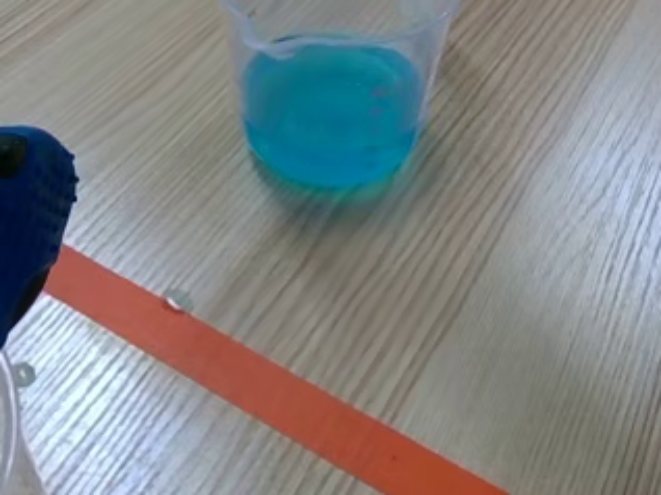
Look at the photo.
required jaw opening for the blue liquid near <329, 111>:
2.8 inches
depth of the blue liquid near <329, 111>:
12.1 inches
